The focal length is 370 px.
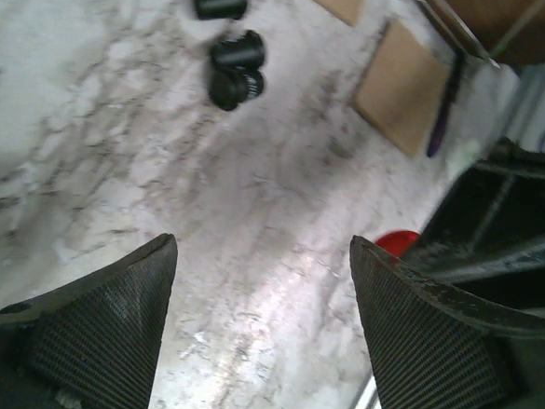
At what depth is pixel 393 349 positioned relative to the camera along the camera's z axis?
0.097m

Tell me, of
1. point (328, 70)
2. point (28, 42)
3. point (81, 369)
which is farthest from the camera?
point (328, 70)

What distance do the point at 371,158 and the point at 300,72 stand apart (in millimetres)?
118

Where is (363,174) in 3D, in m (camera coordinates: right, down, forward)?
(0.095, -0.031, 0.383)

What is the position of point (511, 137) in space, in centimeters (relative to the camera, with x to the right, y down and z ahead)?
(35.0, -9.8, 53.3)

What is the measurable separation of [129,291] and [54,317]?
1.22 inches

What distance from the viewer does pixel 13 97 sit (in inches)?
9.62

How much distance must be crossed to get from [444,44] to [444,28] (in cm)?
2.3

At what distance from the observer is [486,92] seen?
0.523m

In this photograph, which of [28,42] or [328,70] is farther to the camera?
[328,70]

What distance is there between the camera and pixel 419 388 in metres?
0.081

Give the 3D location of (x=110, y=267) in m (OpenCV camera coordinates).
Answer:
(-0.047, 0.018, 0.105)

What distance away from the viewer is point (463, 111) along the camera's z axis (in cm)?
48.7

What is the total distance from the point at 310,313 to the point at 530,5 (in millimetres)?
420

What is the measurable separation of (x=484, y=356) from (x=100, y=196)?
0.258m

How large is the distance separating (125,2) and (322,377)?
0.358 metres

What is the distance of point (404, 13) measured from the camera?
467 mm

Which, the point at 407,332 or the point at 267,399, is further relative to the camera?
the point at 267,399

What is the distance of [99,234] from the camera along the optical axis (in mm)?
254

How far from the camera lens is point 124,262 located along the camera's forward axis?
0.359 ft

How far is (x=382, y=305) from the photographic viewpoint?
0.350 ft

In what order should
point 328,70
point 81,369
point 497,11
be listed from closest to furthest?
point 81,369, point 328,70, point 497,11

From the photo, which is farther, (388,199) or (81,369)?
(388,199)
